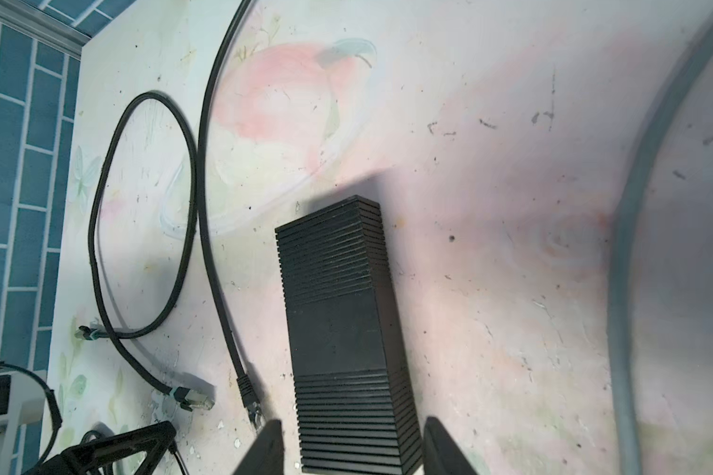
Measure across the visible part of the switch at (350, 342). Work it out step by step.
Real size ~ 6.9 cm
Edge pixels: (289, 349), (403, 337)
Size in the image = sqrt((403 - 289)**2 + (349 - 337)**2) = 115 px
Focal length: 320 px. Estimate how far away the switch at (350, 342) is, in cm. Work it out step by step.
Depth = focal length * real size / size in the image = 320 * 6.9 / 115 = 19.2 cm
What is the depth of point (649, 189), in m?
0.134
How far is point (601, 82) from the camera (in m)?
0.146
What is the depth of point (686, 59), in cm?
13.1
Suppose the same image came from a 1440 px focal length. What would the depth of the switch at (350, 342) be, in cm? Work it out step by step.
Depth = focal length * real size / size in the image = 1440 * 6.9 / 115 = 86.4 cm
